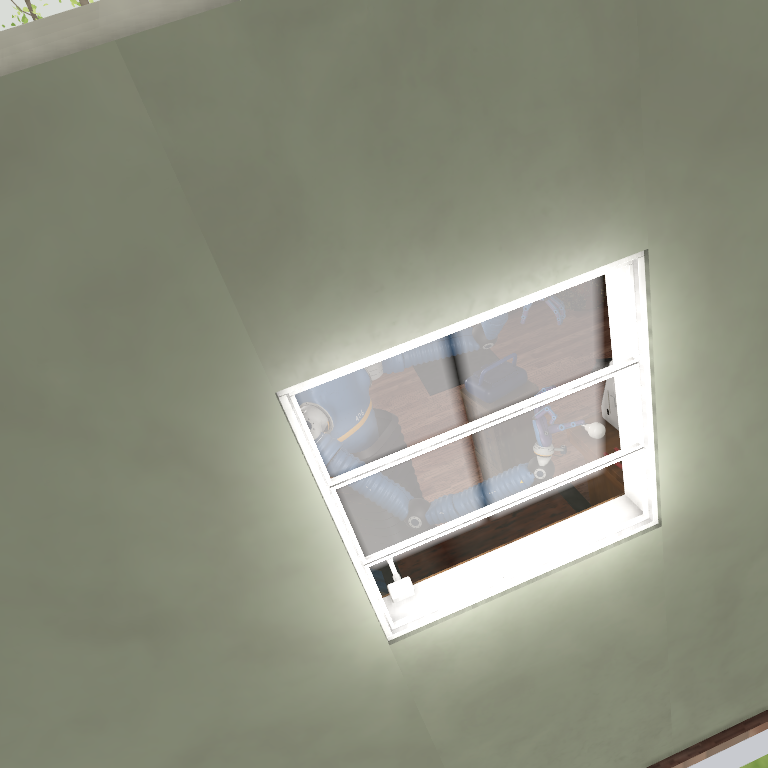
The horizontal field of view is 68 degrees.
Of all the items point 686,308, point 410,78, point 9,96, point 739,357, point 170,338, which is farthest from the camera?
point 739,357

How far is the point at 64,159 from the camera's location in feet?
2.366

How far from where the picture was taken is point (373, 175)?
2.711 ft

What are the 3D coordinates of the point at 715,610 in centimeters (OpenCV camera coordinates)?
(91.6, 62.6, 156.1)

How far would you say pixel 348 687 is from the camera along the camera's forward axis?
1309 millimetres

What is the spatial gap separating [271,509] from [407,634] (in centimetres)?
50.0

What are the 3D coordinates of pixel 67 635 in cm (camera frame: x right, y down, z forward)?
(-58.4, 46.4, 104.3)

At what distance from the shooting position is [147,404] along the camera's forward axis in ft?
2.920

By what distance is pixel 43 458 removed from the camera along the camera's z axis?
0.885 metres

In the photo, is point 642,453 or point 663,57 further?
point 642,453

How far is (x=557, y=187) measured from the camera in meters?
0.907

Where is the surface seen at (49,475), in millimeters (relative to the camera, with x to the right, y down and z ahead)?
(-533, 146, 900)

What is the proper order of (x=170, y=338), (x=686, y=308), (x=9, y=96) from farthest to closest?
(x=686, y=308)
(x=170, y=338)
(x=9, y=96)

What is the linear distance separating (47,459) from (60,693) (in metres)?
0.537

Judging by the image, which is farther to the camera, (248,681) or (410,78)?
(248,681)

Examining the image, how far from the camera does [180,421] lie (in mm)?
917

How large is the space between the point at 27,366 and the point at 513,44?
2.737 ft

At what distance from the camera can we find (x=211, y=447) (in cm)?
95.1

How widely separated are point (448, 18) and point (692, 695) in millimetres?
1946

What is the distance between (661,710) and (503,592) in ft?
2.858

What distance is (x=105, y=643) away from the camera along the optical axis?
3.523 feet

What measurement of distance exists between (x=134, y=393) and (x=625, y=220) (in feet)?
2.808

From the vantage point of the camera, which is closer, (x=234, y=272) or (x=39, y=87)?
(x=39, y=87)
